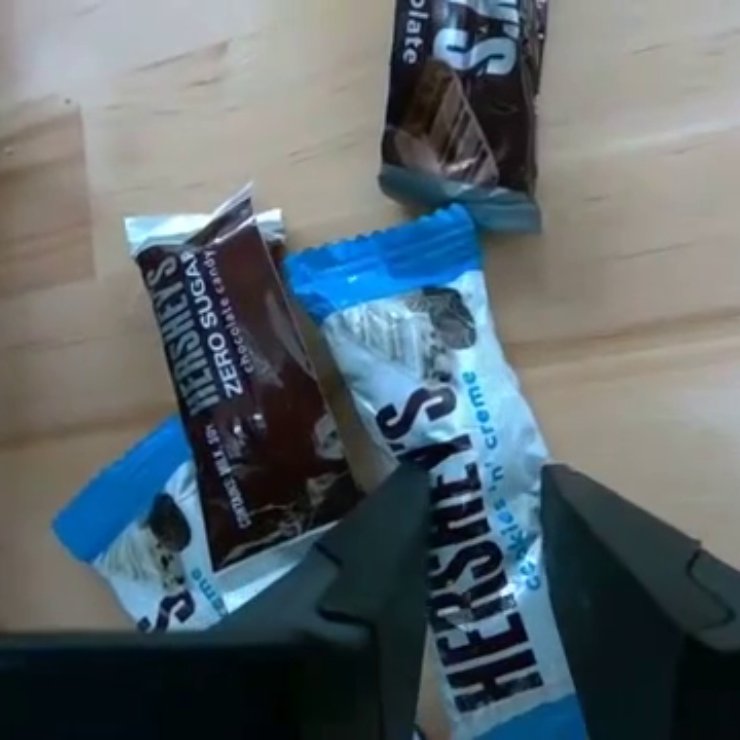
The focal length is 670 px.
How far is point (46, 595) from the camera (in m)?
0.14
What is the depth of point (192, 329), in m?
0.12
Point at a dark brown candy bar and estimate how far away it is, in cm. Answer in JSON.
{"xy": [278, 490], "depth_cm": 11.4}
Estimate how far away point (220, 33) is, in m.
0.14
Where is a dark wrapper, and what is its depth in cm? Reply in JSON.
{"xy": [469, 42], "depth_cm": 10.6}
